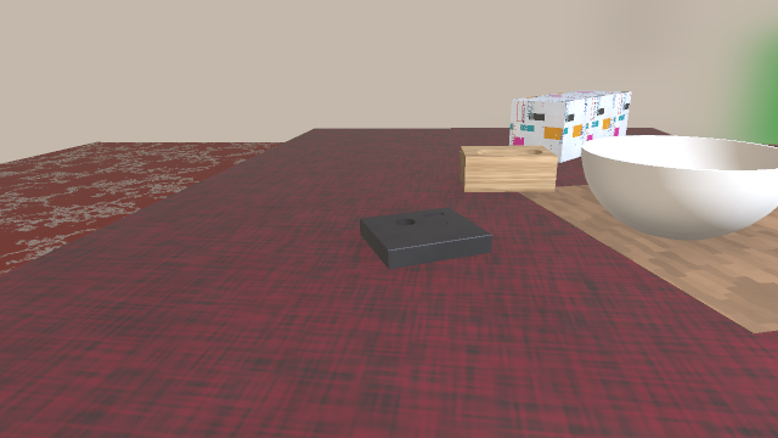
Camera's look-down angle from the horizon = 19°
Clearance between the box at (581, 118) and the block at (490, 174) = 105 millimetres
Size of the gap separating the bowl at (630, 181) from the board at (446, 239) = 114 millimetres
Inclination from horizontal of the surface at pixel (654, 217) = 54°
